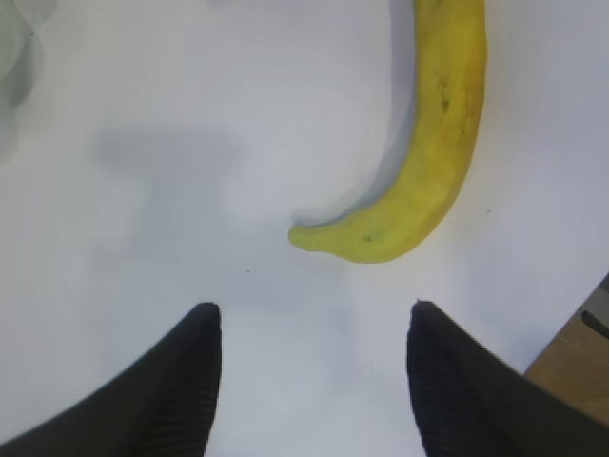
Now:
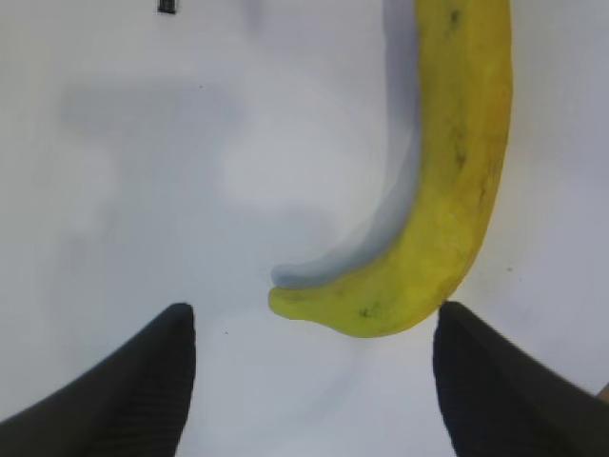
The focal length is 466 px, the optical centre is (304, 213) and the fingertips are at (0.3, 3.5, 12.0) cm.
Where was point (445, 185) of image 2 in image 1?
[433, 125]
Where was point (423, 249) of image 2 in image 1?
[416, 182]
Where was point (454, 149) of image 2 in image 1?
[440, 96]
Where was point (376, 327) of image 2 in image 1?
[378, 250]
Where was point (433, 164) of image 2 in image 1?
[424, 110]
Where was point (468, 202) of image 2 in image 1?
[451, 140]
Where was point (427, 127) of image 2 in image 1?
[420, 81]
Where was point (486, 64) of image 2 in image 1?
[465, 27]
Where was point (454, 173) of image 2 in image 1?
[440, 115]
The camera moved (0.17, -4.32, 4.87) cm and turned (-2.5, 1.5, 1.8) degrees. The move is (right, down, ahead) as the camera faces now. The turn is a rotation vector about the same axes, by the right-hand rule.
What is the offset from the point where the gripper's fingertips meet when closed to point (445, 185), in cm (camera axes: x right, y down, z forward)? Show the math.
Same point in image 1: (433, 125)
Lens distortion: small
Without the rotation = (433, 125) rotated by (2.5, -1.5, -1.8) degrees = (418, 101)
Disparity in y = 101 − 185 = -84 px
Pixels from centre = 101 − 213 = -112 px
Depth = (focal length × move down − pixels from centre × move ahead) / disparity = (466 × (-4.32) − (-112) × 4.87) / (-84) = (-2013.12 − (-545.44)) / (-84) = -1467.68 / (-84) = 17.5 cm
Right of the camera = (x − centre x) × depth / focal length = (445 − 304) × 17.5 / 466 = 5.3 cm
Down from the camera = (y − centre y) × depth / focal length = (185 − 213) × 17.5 / 466 = -1.1 cm
From the fingertips = (right, down, depth) − fingertips = (5.3, -1.1, 17.5) − (0.3, 3.5, 12.0) = (5.0, -4.6, 5.5) cm
Between the fingers? no
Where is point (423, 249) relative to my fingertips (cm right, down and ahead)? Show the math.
Same point in image 1: (416, 182)
Lens distortion: small
Without the rotation = (416, 182) rotated by (2.5, -1.5, -1.8) degrees = (402, 158)
Disparity in y = 158 − 249 = -91 px
Pixels from centre = 158 − 213 = -55 px
Depth = (focal length × move down − pixels from centre × move ahead) / disparity = (466 × (-4.32) − (-55) × 4.87) / (-91) = (-2013.12 − (-267.85)) / (-91) = -1745.27 / (-91) = 19.2 cm
Right of the camera = (x − centre x) × depth / focal length = (423 − 304) × 19.2 / 466 = 4.9 cm
Down from the camera = (y − centre y) × depth / focal length = (249 − 213) × 19.2 / 466 = 1.5 cm
From the fingertips = (right, down, depth) − fingertips = (4.9, 1.5, 19.2) − (0.3, 3.5, 12.0) = (4.6, -2.0, 7.2) cm
Between the fingers? no
